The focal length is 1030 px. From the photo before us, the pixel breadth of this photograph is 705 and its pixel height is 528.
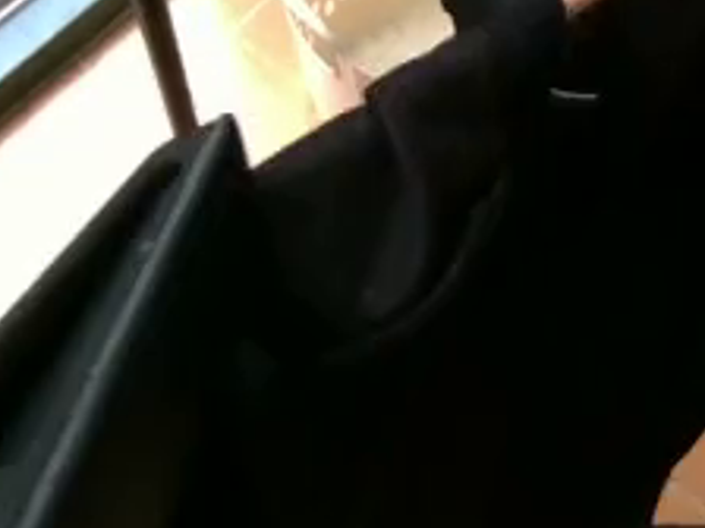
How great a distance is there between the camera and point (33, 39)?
54.61 inches

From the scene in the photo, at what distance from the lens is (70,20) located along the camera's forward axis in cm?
139.6

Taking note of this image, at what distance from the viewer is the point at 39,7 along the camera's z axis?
1.40 m

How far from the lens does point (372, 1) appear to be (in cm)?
136.9

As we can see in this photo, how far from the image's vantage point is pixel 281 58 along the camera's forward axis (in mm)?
1447

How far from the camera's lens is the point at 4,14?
1395 millimetres

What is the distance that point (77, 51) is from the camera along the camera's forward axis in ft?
4.76
